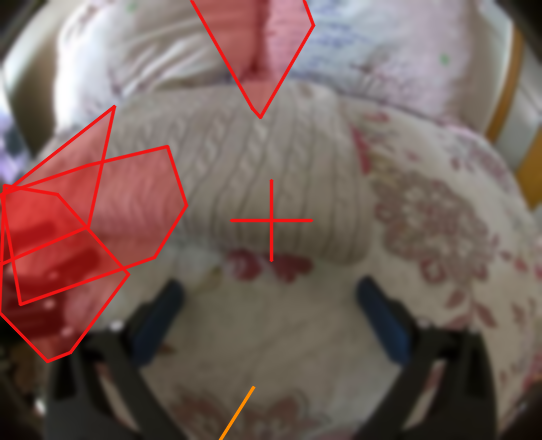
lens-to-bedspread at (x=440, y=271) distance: 108 mm.
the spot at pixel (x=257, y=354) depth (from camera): 84 mm.
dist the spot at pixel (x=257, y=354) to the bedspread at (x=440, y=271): 132 mm.
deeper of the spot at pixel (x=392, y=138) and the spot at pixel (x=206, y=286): The spot at pixel (x=392, y=138).
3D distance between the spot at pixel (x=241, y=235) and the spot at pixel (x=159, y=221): 45 mm.
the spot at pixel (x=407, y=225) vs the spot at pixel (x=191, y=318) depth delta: 36 mm.
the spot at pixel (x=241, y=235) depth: 96 mm.
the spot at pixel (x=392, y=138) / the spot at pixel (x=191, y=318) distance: 274 mm.
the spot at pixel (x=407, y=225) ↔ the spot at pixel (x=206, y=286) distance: 144 mm.
